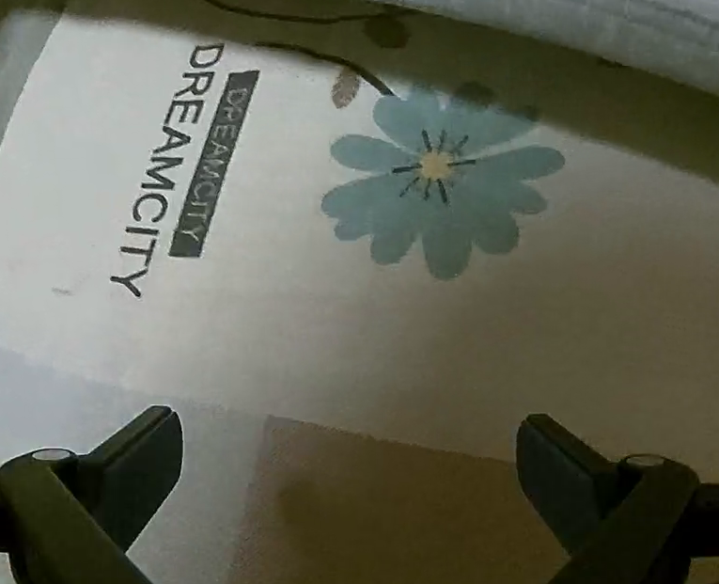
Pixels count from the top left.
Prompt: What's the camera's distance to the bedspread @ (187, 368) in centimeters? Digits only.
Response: 21.8

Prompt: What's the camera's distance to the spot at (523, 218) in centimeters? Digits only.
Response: 19.2

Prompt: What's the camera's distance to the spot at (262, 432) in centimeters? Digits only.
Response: 20.2

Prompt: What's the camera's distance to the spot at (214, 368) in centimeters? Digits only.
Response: 21.4

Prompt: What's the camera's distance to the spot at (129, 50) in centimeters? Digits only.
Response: 27.6

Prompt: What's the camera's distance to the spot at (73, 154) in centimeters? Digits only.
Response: 26.9

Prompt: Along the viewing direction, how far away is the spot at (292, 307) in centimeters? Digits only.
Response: 21.1

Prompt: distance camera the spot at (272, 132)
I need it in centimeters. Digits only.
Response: 23.4

